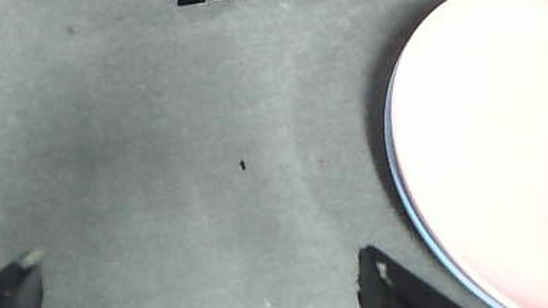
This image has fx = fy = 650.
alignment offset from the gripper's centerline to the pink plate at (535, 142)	Right 7in, down 3in.
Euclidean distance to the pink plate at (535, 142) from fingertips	12in.
